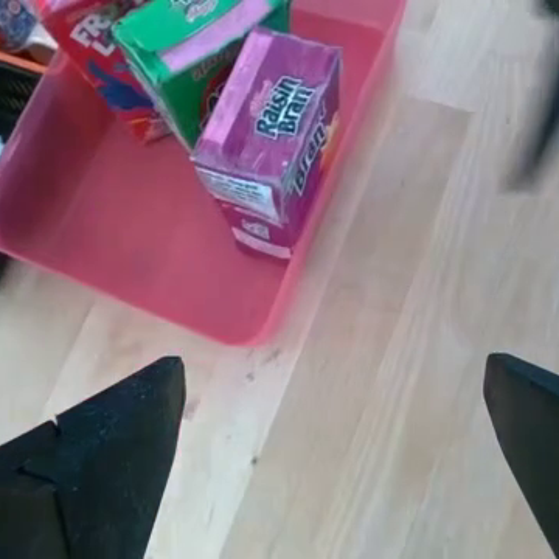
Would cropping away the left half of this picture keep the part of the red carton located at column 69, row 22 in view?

no

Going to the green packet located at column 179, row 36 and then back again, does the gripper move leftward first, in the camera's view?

yes

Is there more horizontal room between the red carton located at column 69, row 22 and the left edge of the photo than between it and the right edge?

no

